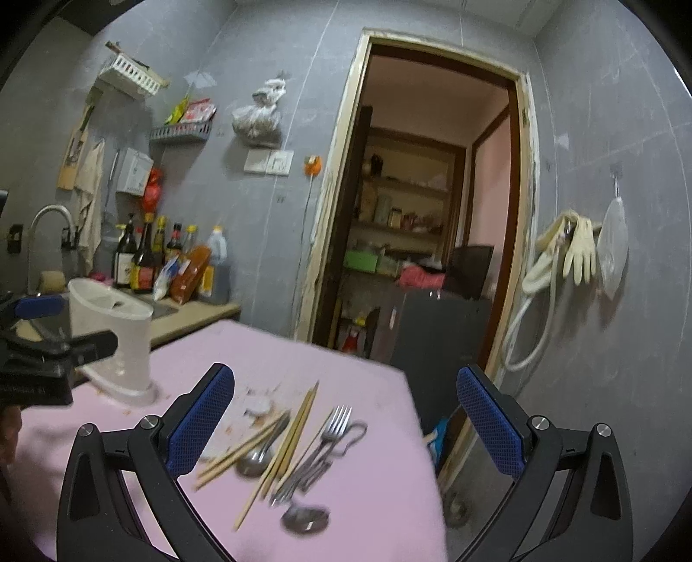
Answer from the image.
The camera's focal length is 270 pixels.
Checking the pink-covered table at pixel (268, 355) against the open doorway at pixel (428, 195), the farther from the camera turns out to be the open doorway.
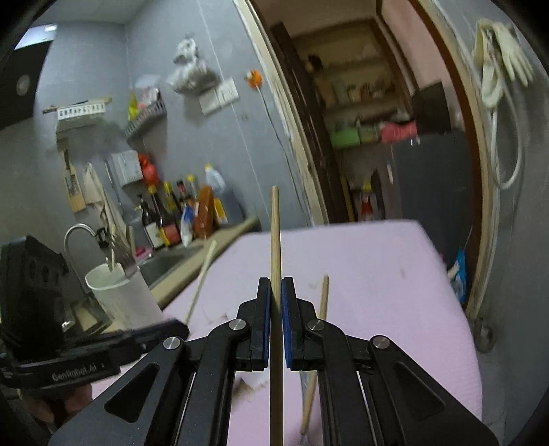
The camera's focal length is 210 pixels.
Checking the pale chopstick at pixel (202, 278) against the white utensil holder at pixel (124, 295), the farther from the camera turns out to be the pale chopstick.
